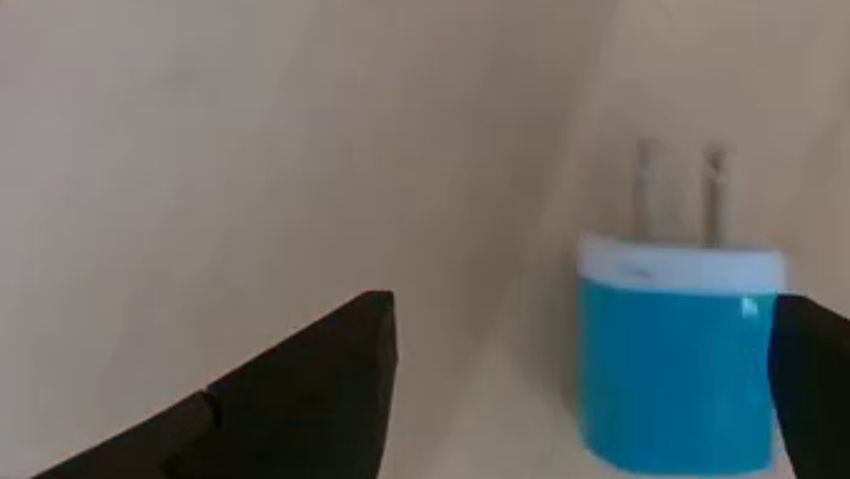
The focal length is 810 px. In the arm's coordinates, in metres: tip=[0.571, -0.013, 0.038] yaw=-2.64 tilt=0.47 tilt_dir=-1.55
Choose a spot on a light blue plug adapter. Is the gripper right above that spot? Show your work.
Light blue plug adapter: pixel (680, 362)
Going straight down, the gripper lands at: (514, 305)
Error right in the picture ≈ 0.018 m
Error up in the picture ≈ -0.007 m
Picture right, in the arm's axes = (cos(yaw), sin(yaw)) = (cos(-2.64), sin(-2.64)) = (-0.877, -0.481)
Picture up, in the arm's axes = (-sin(yaw), cos(yaw)) = (0.481, -0.877)
Move = error right × picture right + error up × picture up = 0.018 × (-0.877, -0.481) + (-0.007) × (0.481, -0.877) = (-0.019, -0.003) m
Target = tip + move = (0.571, -0.013) + (-0.019, -0.003) = (0.552, -0.016) m
Distance to move = √((-0.019)² + (-0.003)²) = 0.019 m
Lined up (within 0.02 m)? 0.019 < 0.02, so yes
